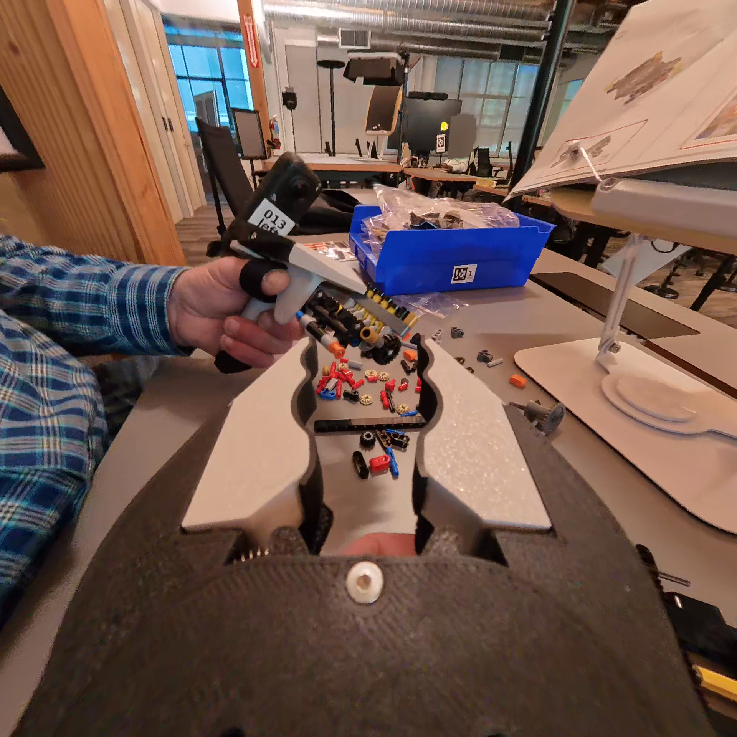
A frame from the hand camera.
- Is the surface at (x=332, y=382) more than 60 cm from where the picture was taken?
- No.
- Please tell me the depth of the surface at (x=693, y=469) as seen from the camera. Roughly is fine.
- Around 24 cm.
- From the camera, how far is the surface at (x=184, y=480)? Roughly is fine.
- It's 7 cm away.
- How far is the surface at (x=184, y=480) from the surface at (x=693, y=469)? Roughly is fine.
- About 34 cm apart.
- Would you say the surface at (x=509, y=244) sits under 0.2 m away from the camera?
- No.
